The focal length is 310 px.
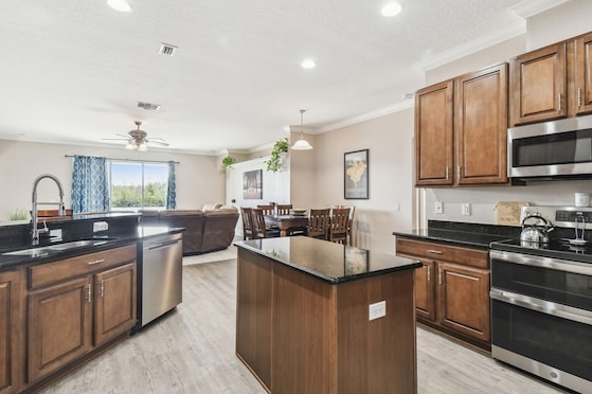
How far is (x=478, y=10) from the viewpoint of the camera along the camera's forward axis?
243cm

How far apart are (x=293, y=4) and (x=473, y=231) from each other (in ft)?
8.52

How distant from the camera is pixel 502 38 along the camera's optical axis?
279 cm

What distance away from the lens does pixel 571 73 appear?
2.15 m

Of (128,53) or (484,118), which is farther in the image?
(128,53)

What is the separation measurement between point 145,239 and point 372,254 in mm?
2177

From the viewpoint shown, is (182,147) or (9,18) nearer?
(9,18)

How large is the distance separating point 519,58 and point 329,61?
5.72 feet

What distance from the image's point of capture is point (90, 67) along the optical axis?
140 inches

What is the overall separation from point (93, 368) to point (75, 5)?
2727 mm

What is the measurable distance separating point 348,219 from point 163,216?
3.31 m

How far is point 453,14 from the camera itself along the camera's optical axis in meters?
2.49

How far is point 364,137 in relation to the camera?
5.68 metres

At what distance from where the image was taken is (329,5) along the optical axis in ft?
7.81

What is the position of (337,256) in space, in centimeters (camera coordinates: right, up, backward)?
(26, -37, -192)

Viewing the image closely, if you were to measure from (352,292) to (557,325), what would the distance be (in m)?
1.53

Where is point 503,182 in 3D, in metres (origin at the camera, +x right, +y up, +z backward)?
(1.72, 0.12, -2.56)

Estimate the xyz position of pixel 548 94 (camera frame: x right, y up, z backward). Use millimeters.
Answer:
(1865, 755, -2268)

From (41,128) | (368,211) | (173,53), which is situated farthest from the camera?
(41,128)

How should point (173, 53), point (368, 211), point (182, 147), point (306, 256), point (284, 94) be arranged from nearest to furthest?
point (306, 256)
point (173, 53)
point (284, 94)
point (368, 211)
point (182, 147)

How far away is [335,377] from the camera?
1466mm

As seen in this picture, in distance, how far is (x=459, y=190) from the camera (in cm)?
319

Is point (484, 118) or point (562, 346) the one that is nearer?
point (562, 346)
